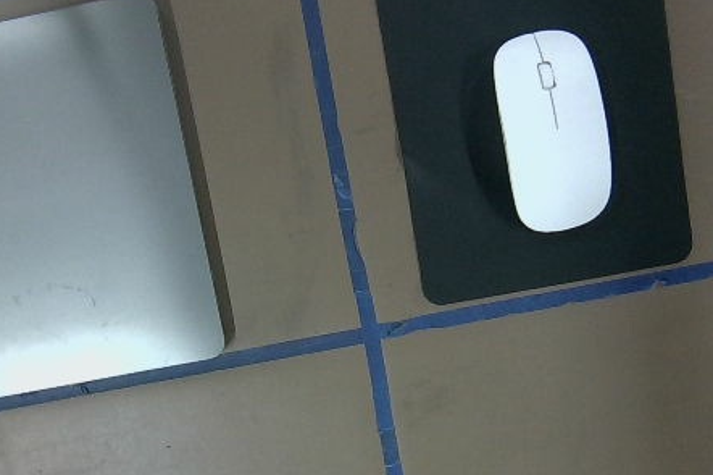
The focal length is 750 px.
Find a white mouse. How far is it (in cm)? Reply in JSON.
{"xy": [544, 73], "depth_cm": 41.8}
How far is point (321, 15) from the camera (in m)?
0.434
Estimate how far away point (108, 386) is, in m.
0.467
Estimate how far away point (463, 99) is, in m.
0.441
